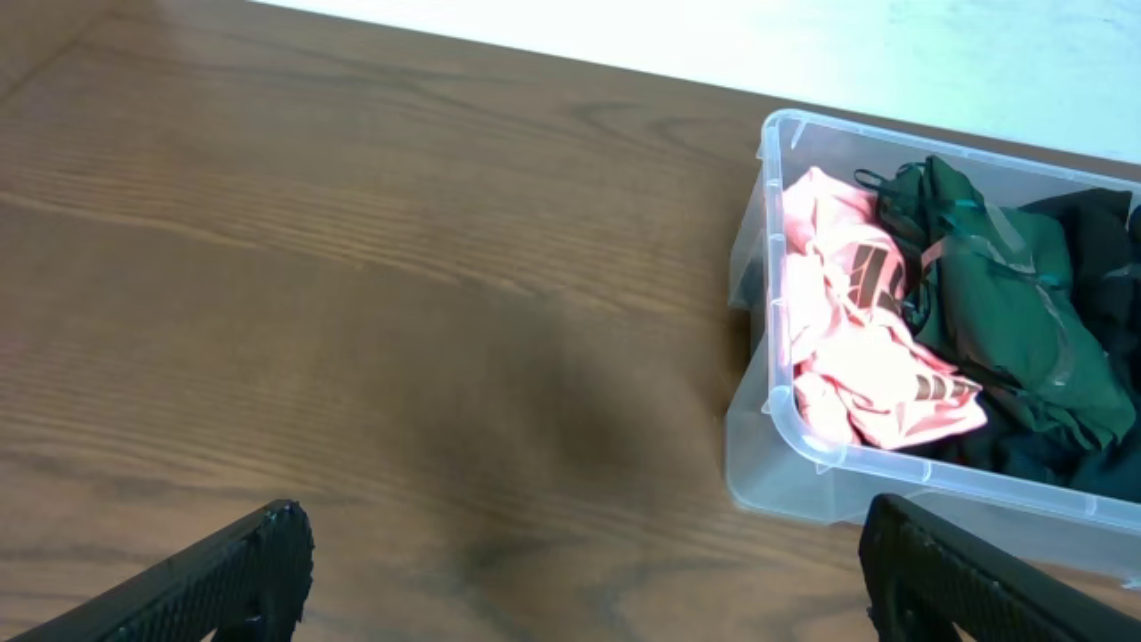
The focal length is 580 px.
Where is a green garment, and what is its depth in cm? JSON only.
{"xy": [995, 321], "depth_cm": 30.9}
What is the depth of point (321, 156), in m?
0.53
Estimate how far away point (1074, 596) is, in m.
0.06
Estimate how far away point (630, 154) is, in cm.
58.2
